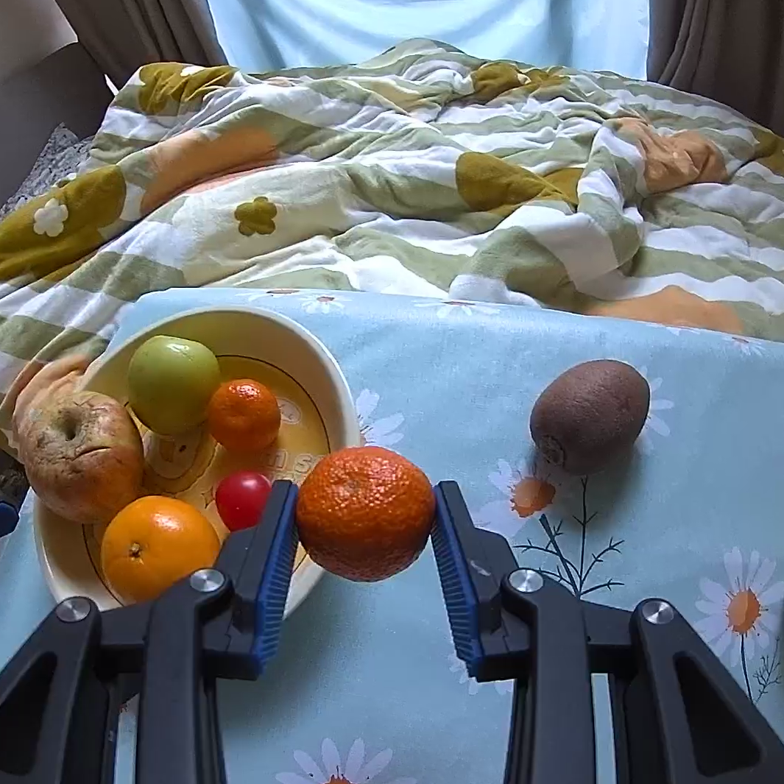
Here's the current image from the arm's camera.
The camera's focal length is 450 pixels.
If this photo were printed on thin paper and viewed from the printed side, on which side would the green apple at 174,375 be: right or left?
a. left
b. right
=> a. left
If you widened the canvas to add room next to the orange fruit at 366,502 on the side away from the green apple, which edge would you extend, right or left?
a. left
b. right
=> b. right
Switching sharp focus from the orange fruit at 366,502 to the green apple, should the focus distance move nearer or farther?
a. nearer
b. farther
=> b. farther
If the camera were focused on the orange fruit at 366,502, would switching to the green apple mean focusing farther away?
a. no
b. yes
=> b. yes
